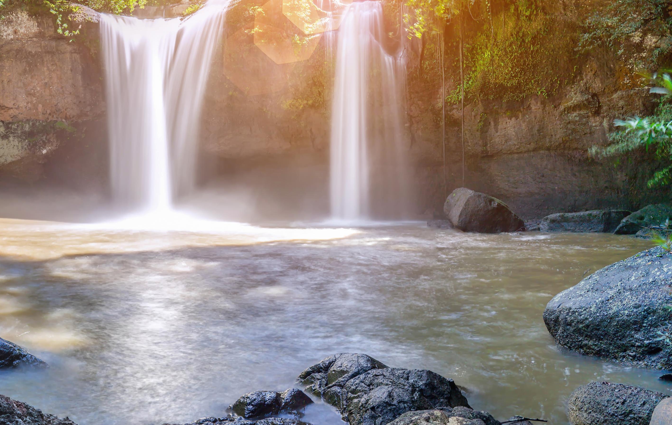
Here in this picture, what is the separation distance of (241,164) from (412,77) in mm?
6643

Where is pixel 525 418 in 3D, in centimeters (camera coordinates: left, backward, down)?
(-112, -344, 123)

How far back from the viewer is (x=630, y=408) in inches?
132

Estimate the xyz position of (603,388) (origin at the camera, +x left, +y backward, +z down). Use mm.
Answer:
(-1635, -3561, 1079)

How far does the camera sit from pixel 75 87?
58.4 feet

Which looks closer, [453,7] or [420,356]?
[420,356]

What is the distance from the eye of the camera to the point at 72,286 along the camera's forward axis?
7110 mm

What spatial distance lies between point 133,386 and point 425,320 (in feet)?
9.70

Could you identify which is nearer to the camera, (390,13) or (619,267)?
(619,267)

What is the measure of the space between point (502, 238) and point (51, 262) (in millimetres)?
8637

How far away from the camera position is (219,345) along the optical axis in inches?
197

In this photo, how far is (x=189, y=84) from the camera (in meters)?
17.4

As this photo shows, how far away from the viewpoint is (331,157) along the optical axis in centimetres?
1799

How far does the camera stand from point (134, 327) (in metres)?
5.46

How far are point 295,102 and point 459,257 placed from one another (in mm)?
9441

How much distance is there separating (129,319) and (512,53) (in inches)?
499

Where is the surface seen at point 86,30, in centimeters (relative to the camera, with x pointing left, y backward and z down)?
(780, -1745, -569)

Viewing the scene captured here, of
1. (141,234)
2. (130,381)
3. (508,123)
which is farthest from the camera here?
(508,123)

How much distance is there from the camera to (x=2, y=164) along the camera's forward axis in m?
18.2

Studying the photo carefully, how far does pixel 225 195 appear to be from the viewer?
19.5 metres

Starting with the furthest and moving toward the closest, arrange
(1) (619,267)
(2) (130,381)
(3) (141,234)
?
1. (3) (141,234)
2. (1) (619,267)
3. (2) (130,381)

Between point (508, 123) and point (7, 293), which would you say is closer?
point (7, 293)

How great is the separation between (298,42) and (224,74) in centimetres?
250
